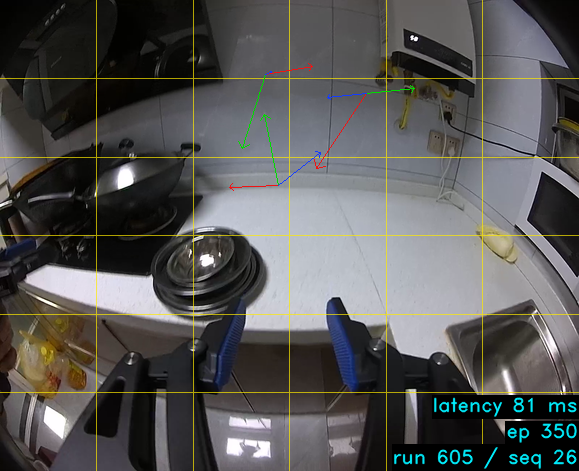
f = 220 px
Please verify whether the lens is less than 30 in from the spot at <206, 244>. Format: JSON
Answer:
{"answer": true}
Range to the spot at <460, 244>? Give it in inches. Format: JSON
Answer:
{"answer_in": 19.4}
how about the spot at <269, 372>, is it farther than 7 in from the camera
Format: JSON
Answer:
{"answer": true}
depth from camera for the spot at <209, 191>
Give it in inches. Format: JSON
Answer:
{"answer_in": 29.2}
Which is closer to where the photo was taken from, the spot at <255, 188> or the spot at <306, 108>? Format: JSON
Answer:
{"answer": "spot at <306, 108>"}
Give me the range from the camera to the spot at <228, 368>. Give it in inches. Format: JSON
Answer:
{"answer_in": 3.0}
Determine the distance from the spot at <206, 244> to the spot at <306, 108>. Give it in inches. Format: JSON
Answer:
{"answer_in": 20.8}
